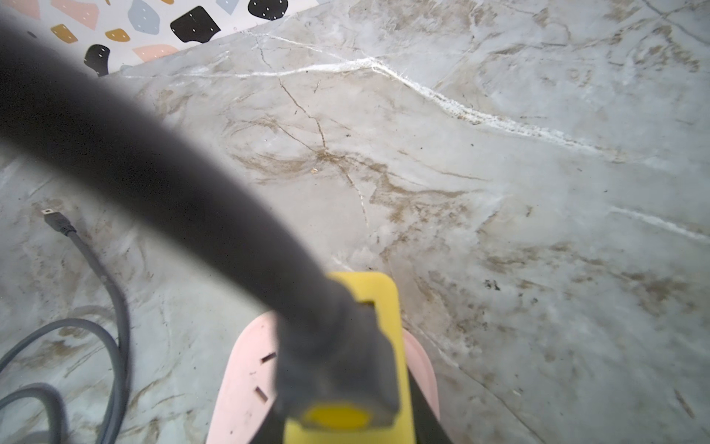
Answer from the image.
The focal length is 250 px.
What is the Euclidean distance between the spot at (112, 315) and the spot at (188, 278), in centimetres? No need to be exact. Approximately 6 centimetres
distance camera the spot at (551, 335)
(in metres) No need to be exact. Approximately 0.12 metres
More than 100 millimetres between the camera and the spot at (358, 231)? Yes
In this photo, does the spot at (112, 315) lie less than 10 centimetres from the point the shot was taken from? No
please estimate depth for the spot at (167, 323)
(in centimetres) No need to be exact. Approximately 17 centimetres
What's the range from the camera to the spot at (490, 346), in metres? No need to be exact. Approximately 0.12 metres
